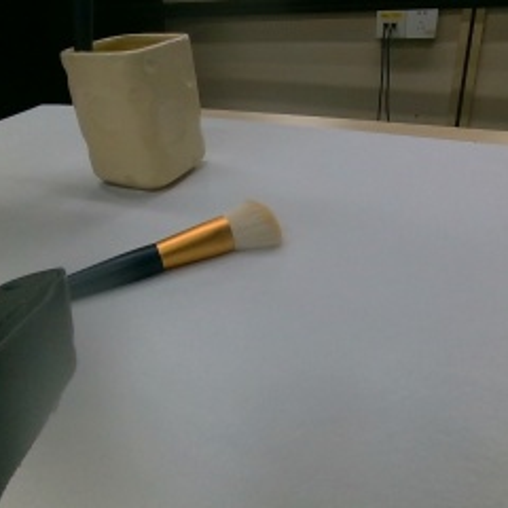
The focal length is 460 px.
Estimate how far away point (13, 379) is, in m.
0.07
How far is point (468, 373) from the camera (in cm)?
19.4
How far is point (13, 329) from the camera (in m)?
0.07
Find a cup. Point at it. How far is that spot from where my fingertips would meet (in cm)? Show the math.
Where the fingertips would meet: pixel (289, 279), depth ~ 11.2 cm
Cup: pixel (130, 79), depth ~ 32.4 cm
Forward = object depth - fingertip depth = 32.4 - 11.2 = 21.2 cm
Right of the fingertips ~ -9.6 cm
Down from the fingertips ~ -12.9 cm
Total distance = sqrt(forward**2 + right**2 + down**2) = sqrt(21.2**2 + (-9.6)**2 + (-12.9)**2) = 26.6 cm
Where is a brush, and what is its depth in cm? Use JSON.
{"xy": [242, 229], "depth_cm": 28.2}
